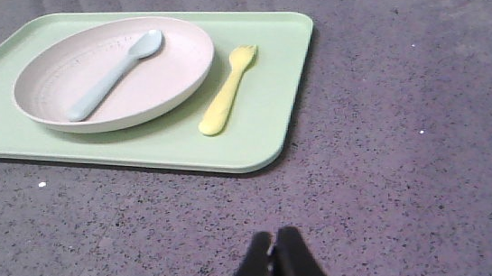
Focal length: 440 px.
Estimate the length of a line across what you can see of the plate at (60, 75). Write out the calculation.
Actual size ≈ 19.2 cm
Edges: (16, 105), (213, 46)
Size in the image = sqrt((213 - 16)^2 + (105 - 46)^2) = 206 px
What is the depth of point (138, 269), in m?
0.299
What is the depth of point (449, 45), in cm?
46.7
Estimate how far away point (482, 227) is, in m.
0.296
